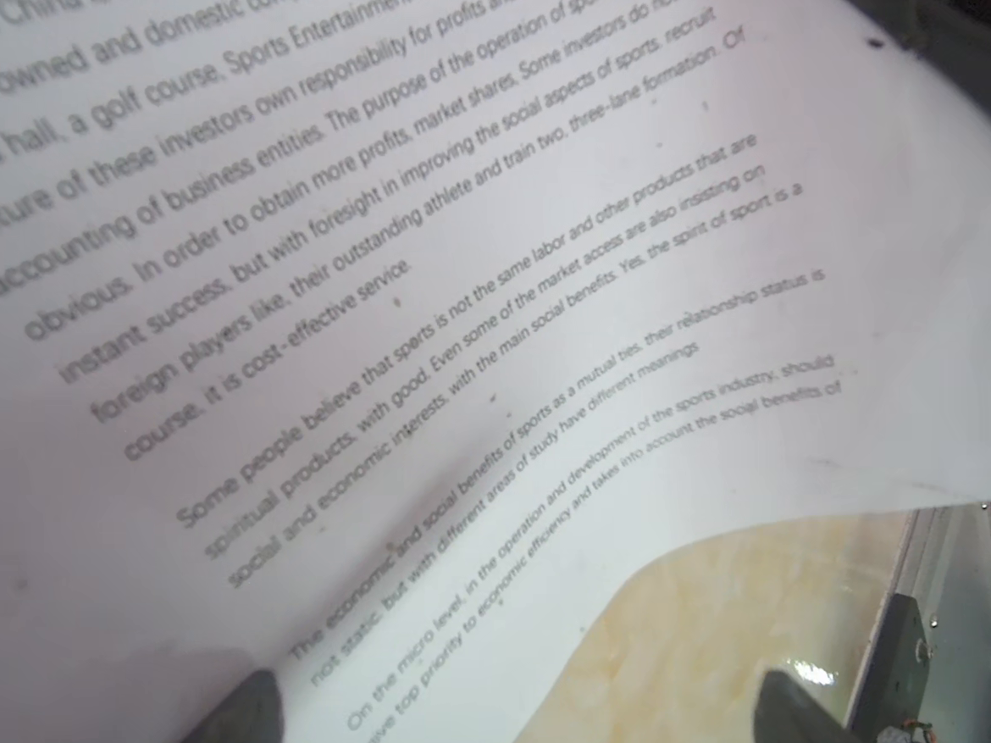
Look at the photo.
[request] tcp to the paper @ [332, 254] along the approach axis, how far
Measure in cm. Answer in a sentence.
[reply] The fingertips would draw even with the paper @ [332, 254] after a forward move of 3.7 centimeters.
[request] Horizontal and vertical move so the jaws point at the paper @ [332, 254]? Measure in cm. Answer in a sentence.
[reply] To center the paper @ [332, 254] on the tool axis, the gripper moves 3.1 centimeters left and 6.1 centimeters up.
